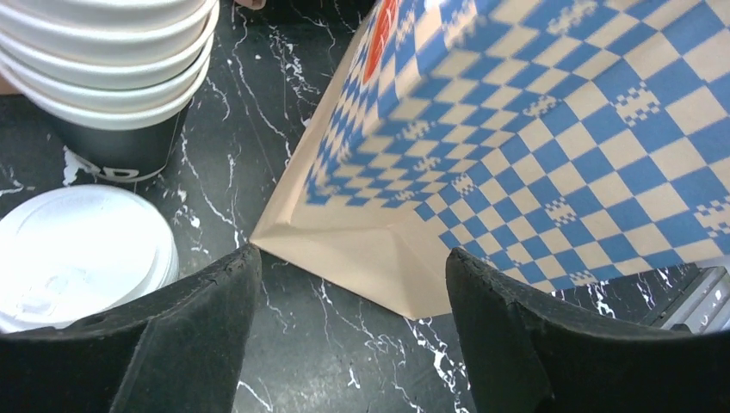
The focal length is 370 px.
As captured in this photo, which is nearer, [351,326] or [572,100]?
[572,100]

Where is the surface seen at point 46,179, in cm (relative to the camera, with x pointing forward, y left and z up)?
(23.2, 19.7, 1.9)

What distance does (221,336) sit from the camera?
107 mm

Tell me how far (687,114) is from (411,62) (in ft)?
0.304

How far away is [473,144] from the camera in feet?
0.543

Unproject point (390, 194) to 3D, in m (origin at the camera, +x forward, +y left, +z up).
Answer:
(0.204, -0.018, 0.008)

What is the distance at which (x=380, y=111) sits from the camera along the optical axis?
5.44 inches

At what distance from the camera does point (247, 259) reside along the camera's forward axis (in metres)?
0.130

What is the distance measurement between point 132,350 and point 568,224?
16.8cm

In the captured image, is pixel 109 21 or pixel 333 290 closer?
pixel 109 21

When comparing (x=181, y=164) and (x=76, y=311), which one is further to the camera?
(x=181, y=164)

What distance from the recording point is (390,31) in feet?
0.495

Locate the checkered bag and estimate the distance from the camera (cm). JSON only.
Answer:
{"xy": [534, 129], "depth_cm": 15.8}

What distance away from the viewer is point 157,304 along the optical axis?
86 millimetres

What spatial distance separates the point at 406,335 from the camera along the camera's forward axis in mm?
311

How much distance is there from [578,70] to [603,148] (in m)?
0.033

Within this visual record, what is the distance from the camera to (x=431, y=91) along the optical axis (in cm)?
12.7

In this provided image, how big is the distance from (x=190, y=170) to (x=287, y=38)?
0.166 meters
